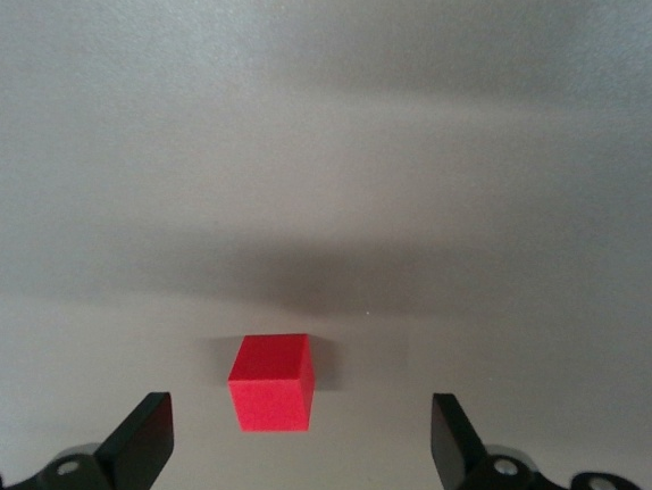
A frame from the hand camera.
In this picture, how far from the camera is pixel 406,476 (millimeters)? 266 millimeters
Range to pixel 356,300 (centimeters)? 21.4 centimeters
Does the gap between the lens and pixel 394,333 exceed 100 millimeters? Yes
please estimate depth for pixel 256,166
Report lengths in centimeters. 18.9 centimeters
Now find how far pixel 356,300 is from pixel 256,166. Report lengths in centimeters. 7.9 centimeters
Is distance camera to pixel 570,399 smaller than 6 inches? No
